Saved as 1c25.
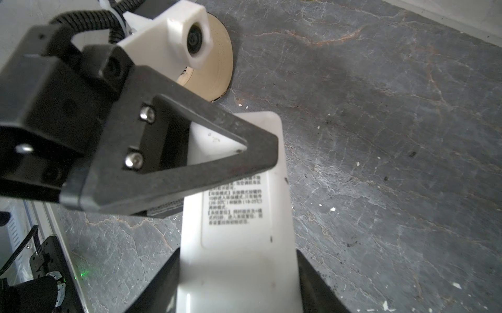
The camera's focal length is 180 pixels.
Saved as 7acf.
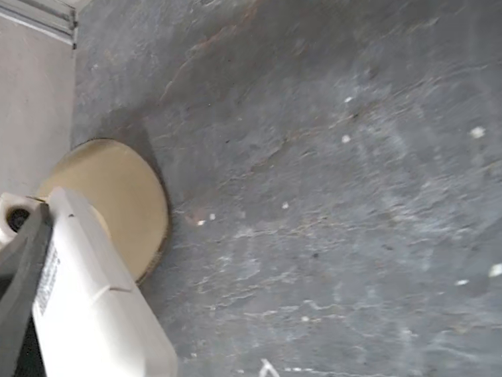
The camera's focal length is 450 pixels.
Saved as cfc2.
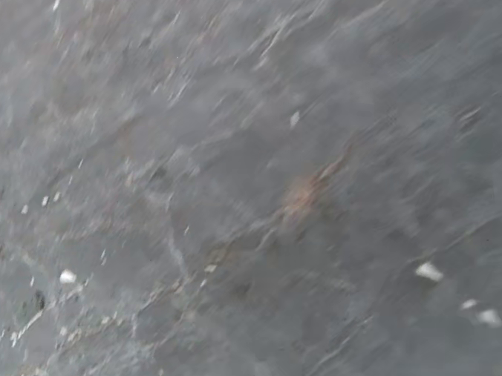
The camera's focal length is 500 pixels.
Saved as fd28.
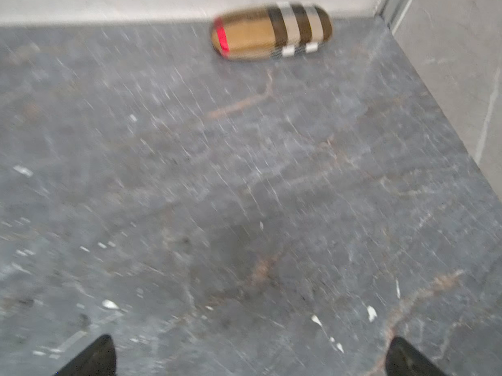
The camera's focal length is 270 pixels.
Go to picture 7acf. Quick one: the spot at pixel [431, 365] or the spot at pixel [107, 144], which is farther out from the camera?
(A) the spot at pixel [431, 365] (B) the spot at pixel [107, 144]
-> B
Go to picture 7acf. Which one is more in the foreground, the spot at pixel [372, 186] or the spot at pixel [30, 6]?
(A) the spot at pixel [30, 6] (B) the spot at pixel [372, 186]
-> B
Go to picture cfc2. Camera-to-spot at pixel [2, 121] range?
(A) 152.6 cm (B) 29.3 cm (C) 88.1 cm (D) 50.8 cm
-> B
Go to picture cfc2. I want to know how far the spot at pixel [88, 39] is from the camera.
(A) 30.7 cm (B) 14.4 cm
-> A
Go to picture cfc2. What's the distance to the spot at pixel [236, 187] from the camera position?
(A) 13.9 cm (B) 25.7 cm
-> B
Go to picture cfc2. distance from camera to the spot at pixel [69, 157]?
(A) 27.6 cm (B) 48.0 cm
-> A
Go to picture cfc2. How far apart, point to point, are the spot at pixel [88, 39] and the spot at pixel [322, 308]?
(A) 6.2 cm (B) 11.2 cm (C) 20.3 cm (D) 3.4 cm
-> C
